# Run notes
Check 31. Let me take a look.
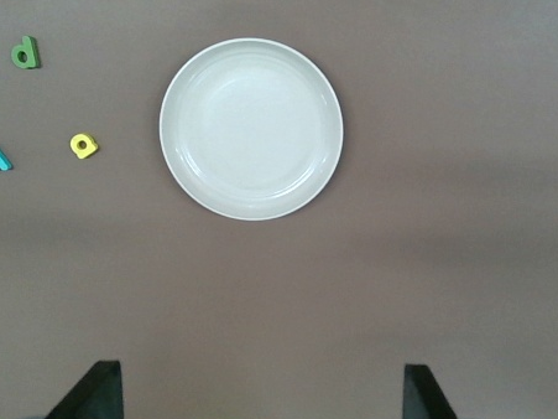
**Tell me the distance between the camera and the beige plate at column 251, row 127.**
537 millimetres.

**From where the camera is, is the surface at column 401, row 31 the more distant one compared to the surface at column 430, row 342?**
No.

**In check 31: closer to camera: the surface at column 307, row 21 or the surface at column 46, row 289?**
The surface at column 307, row 21.

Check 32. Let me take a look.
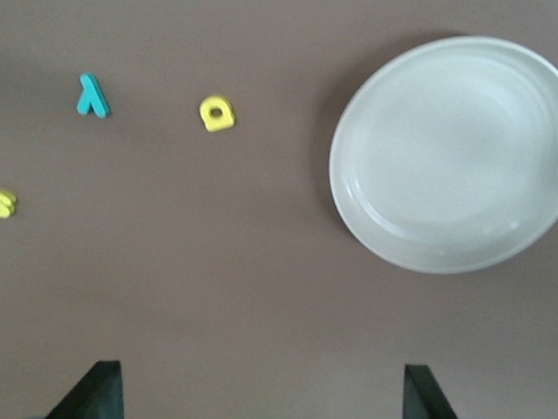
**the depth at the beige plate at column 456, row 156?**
387 millimetres.

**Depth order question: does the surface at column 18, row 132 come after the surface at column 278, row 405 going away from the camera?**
No.

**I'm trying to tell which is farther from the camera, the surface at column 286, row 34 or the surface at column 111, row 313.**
The surface at column 111, row 313.

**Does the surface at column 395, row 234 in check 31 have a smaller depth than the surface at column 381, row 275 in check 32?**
No.

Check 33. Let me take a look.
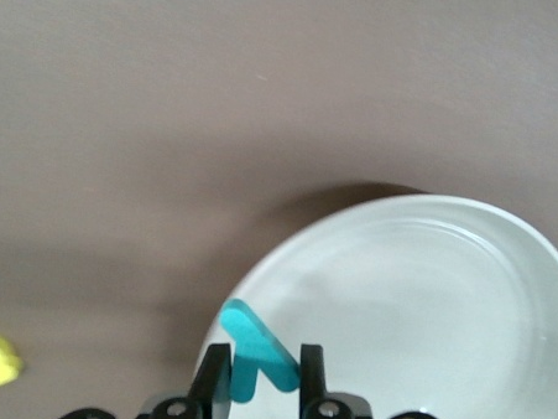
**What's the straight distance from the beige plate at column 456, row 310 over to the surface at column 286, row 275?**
95 millimetres.

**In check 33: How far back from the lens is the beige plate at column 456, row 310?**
245 millimetres.

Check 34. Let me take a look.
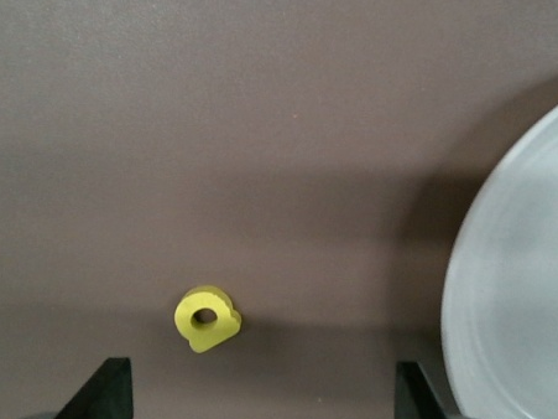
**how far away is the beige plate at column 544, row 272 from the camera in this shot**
199 millimetres.

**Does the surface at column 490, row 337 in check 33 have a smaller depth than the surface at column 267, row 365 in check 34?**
No.

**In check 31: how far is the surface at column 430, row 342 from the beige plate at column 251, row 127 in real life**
361 millimetres.

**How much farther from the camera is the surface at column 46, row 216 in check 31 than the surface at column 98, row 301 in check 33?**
359 millimetres.

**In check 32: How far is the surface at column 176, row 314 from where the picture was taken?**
499 millimetres.

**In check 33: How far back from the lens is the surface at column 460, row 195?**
233 millimetres.

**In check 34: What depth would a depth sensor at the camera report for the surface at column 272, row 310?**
213 millimetres.

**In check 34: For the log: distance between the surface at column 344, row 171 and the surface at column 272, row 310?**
69 millimetres.

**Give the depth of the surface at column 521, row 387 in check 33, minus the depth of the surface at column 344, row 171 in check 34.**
60 millimetres.

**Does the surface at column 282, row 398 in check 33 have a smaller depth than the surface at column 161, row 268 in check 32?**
Yes.

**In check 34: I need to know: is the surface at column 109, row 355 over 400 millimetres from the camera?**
No.

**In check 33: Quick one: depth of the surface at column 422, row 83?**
214 millimetres.

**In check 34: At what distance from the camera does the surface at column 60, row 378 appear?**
224 millimetres.

